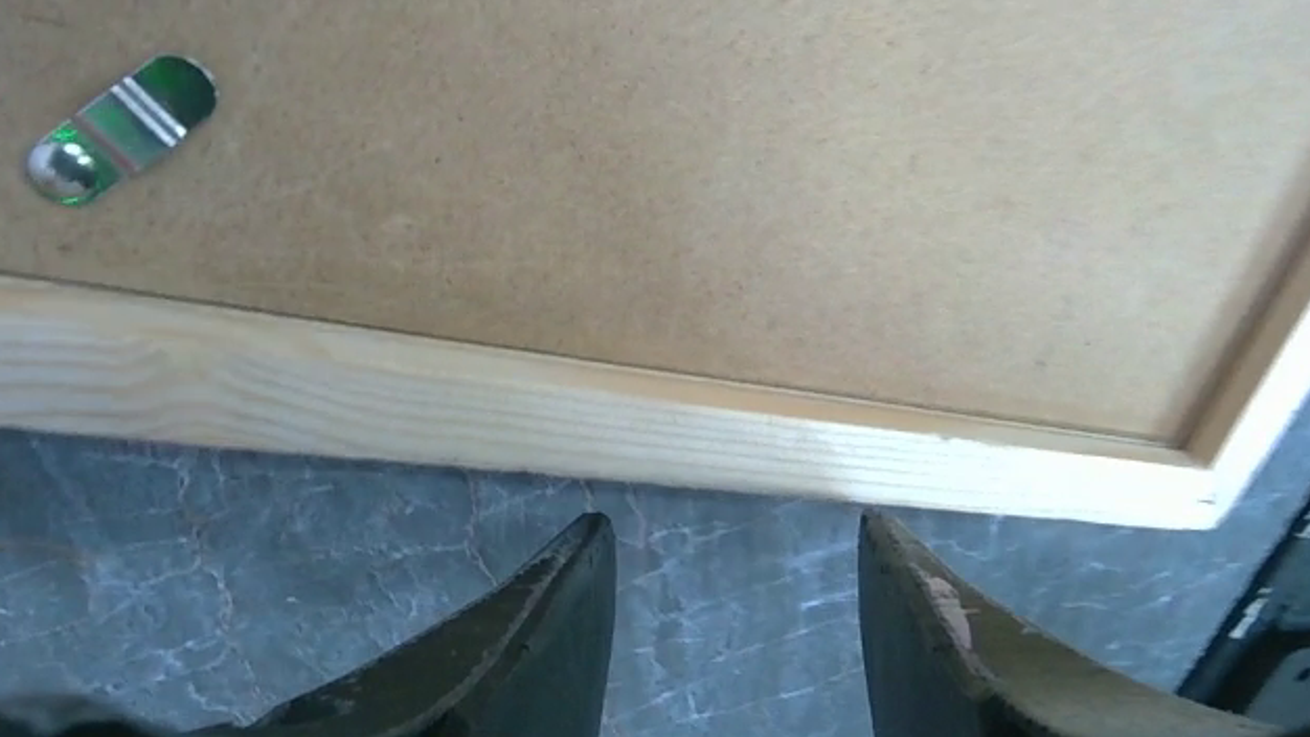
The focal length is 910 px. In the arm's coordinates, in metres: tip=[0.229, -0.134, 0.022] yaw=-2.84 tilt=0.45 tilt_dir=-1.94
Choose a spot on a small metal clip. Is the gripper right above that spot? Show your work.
Small metal clip: pixel (128, 126)
Going straight down, the gripper lands at: (705, 472)
Error right in the image ≈ -0.067 m
Error up in the image ≈ 0.070 m
Image right, in the arm's axes = (cos(yaw), sin(yaw)) = (cos(-2.84), sin(-2.84)) = (-0.955, -0.297)
Image up, in the arm's axes = (-sin(yaw), cos(yaw)) = (0.297, -0.955)
Move = error right × image right + error up × image up = -0.067 × (-0.955, -0.297) + 0.070 × (0.297, -0.955) = (0.085, -0.047) m
Target = tip + move = (0.229, -0.134) + (0.085, -0.047) = (0.314, -0.181) m
Distance to move = √(0.085² + (-0.047)²) = 0.097 m
Lined up (within 0.02 m)? 0.097 ≥ 0.02, so no
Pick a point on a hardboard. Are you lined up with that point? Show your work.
Hardboard: pixel (905, 158)
Going straight down, the gripper lands at: (705, 472)
Error right in the image ≈ 0.029 m
Error up in the image ≈ 0.057 m
Image right, in the arm's axes = (cos(yaw), sin(yaw)) = (cos(-2.84), sin(-2.84)) = (-0.955, -0.297)
Image up, in the arm's axes = (-sin(yaw), cos(yaw)) = (0.297, -0.955)
Move = error right × image right + error up × image up = 0.029 × (-0.955, -0.297) + 0.057 × (0.297, -0.955) = (-0.011, -0.063) m
Target = tip + move = (0.229, -0.134) + (-0.011, -0.063) = (0.218, -0.197) m
Distance to move = √((-0.011)² + (-0.063)²) = 0.064 m
Lined up (within 0.02 m)? 0.064 ≥ 0.02, so no
